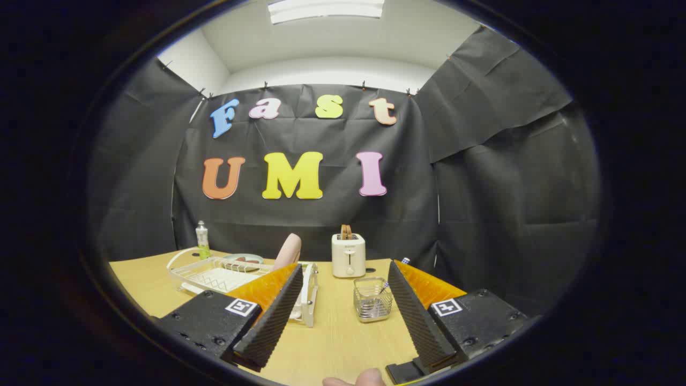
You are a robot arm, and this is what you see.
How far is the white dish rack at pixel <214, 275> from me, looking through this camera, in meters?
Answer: Depth: 0.399 meters.
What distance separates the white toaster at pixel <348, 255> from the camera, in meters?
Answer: Estimated at 0.587 meters.
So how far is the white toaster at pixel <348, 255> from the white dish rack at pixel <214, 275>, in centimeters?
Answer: Straight line: 51.2 centimeters.
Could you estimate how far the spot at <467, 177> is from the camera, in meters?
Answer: It's about 0.741 meters away.
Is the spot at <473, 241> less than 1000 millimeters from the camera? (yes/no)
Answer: Yes
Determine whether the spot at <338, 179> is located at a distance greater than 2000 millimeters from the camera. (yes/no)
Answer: No
